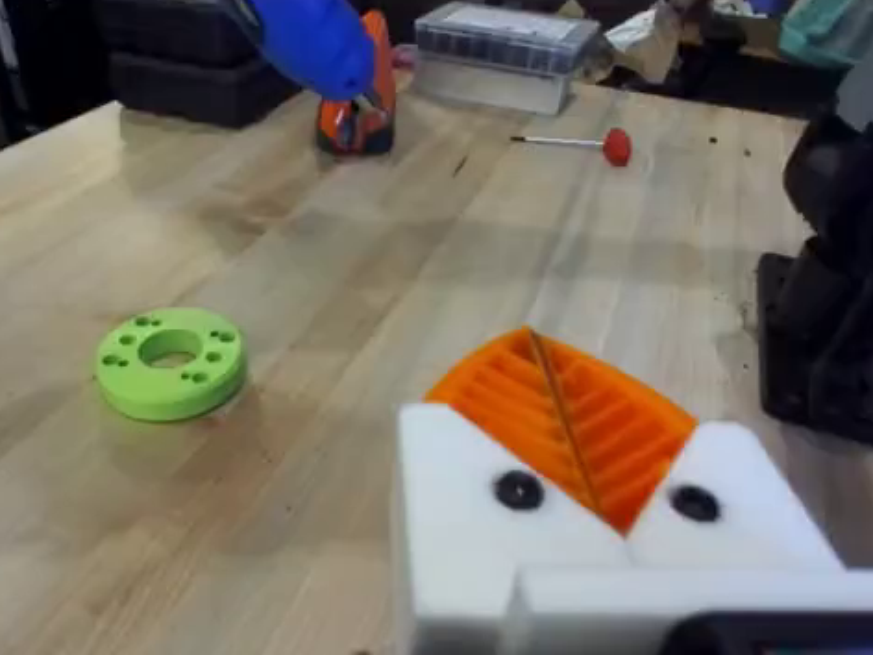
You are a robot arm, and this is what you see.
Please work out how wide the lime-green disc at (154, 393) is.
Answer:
roughly 8.7 centimeters
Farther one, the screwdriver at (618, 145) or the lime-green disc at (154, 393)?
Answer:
The screwdriver lies farther out.
